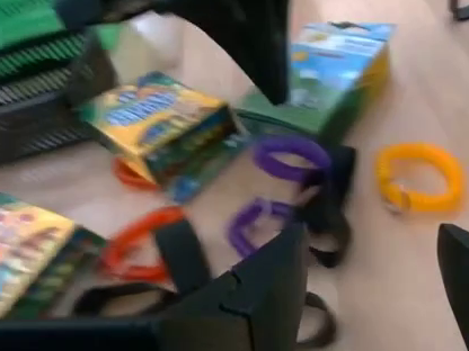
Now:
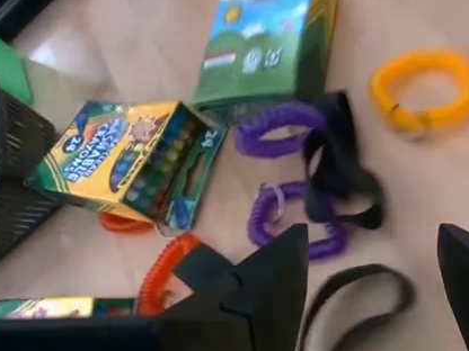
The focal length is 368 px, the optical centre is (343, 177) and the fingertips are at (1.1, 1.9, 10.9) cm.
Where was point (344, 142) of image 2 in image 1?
[337, 189]
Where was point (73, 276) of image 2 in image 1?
[67, 199]
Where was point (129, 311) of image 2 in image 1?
[98, 248]
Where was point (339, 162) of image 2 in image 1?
[326, 204]
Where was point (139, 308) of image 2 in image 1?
[107, 250]
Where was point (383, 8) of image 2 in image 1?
[417, 102]
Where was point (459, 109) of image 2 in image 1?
[438, 203]
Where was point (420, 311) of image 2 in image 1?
[337, 349]
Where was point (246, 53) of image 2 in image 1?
[295, 88]
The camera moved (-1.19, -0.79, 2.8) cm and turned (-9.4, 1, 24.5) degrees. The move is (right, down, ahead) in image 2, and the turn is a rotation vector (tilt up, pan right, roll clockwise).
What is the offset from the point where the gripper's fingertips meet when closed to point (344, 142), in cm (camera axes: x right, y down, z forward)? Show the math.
Match in image 1: (337, 189)
Lens distortion: small
Corrected for the turn = (337, 189) rotated by (9.4, -1, -24.5) degrees = (323, 133)
Disparity in x = 323 - 344 = -21 px
Pixels from centre = 323 - 343 = -20 px
Depth = (focal length * move right - pixels from centre * move ahead) / disparity = (368 * (-1.19) - (-20) * 2.8) / (-21) = (-437.92 - (-56)) / (-21) = -381.92 / (-21) = 18.2 cm
Right of the camera = (x - centre x) * depth / focal length = (344 - 343) * 18.2 / 368 = 0.0 cm
Down from the camera = (y - centre y) * depth / focal length = (142 - 177) * 18.2 / 368 = -1.7 cm
Offset = (right, down, depth) - fingertips = (0.0, -1.7, 18.2) - (1.1, 1.9, 10.9) = (-1.1, -3.6, 7.3) cm
Between the fingers? no
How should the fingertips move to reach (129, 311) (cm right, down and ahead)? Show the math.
Match in image 1: (98, 248)
Lens distortion: small
Corrected for the turn = (98, 248) rotated by (9.4, -1, -24.5) degrees = (136, 282)
Disparity in y = 282 - 311 = -29 px
Pixels from centre = 282 - 177 = 105 px
Depth = (focal length * move down - pixels from centre * move ahead) / disparity = (368 * (-0.79) - 105 * 2.8) / (-29) = (-290.72 - 294) / (-29) = -584.72 / (-29) = 20.2 cm
Right of the camera ≈ -11.9 cm
Down from the camera ≈ 7.5 cm
Offset = (right, down, depth) - fingertips = (-11.9, 7.5, 20.2) - (1.1, 1.9, 10.9) = (-13.0, 5.6, 9.3) cm
Between the fingers? no
